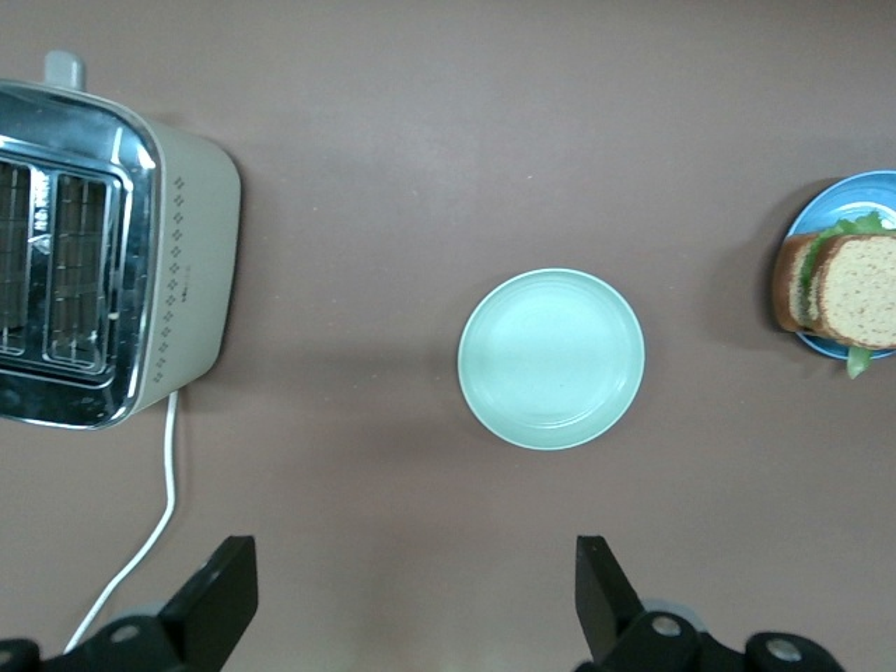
will need to grip the green plate @ (552,343), how wide is it
No need to be exact.
20cm.
ok so the green plate @ (552,343) and the toaster @ (119,203), which one is further away from the camera in this shot
The green plate.
